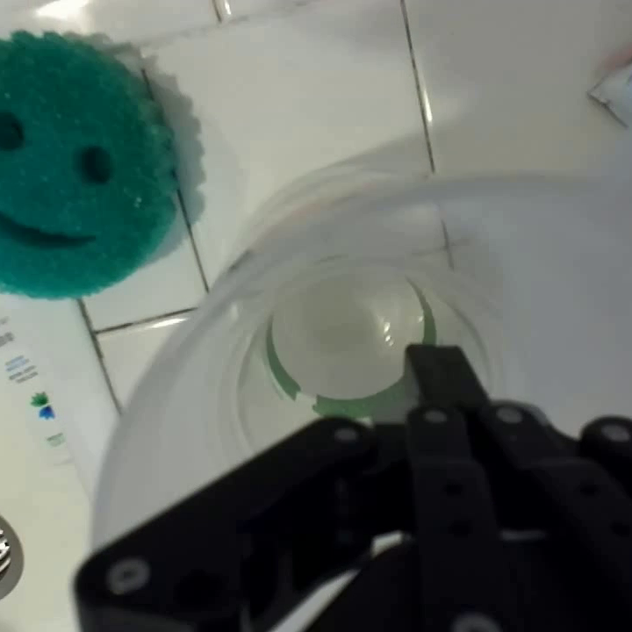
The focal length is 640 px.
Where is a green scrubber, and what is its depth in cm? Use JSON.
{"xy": [37, 141], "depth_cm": 23.6}
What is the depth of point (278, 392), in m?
0.302
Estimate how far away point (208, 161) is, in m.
0.277
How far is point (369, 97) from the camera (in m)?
0.273
